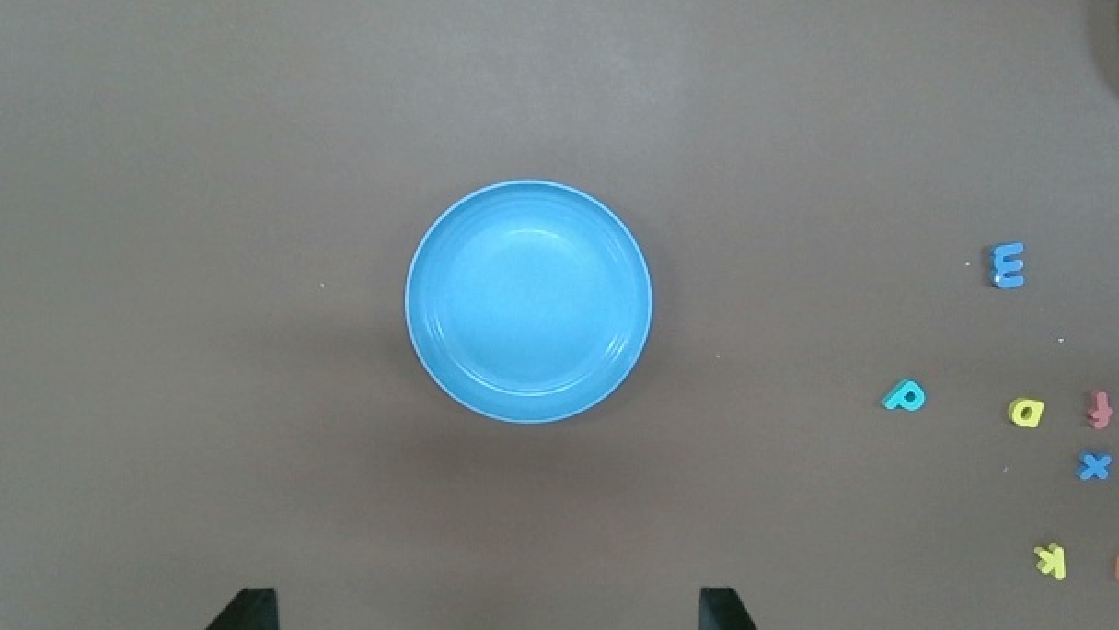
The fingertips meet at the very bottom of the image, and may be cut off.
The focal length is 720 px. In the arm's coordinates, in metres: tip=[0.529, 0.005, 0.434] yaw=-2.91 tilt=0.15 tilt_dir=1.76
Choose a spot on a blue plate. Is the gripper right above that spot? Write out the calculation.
Blue plate: at (527, 279)
Where the gripper would land: (526, 285)
Error right in the image ≈ 0.001 m
Error up in the image ≈ 0.006 m
Image right, in the arm's axes = (cos(yaw), sin(yaw)) = (cos(-2.91), sin(-2.91)) = (-0.973, -0.230)
Image up, in the arm's axes = (-sin(yaw), cos(yaw)) = (0.230, -0.973)
Move = error right * image right + error up * image up = 0.001 * (-0.973, -0.230) + 0.006 * (0.230, -0.973) = (0.000, -0.006) m
New position = tip + move = (0.529, 0.005) + (0.000, -0.006) = (0.529, -0.001) m
Distance to move = sqrt(0.000^2 + (-0.006)^2) = 0.006 m
Lined up (within 0.02 m)? 0.006 < 0.02, so yes
